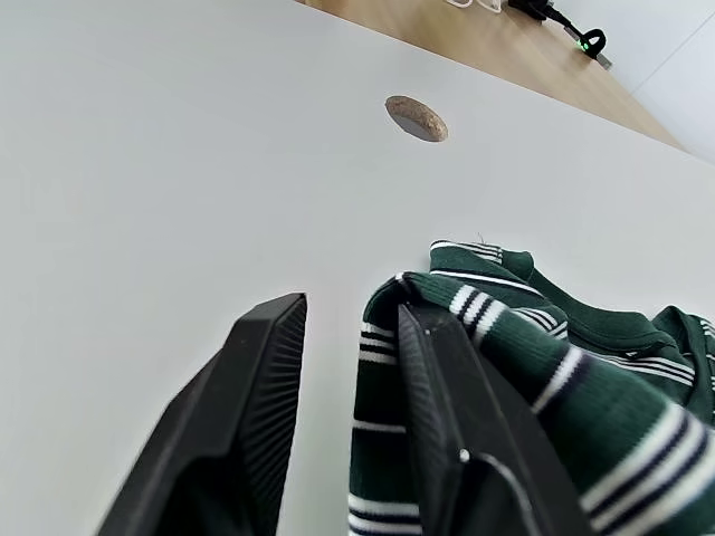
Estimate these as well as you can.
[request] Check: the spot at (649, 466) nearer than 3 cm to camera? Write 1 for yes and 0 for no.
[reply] 0
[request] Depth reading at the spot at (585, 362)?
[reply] 7.3 cm
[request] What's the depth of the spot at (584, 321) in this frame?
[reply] 18.1 cm
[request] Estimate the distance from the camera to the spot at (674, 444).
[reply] 6.2 cm
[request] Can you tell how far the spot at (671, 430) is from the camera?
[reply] 6.3 cm
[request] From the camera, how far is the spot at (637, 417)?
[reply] 6.5 cm
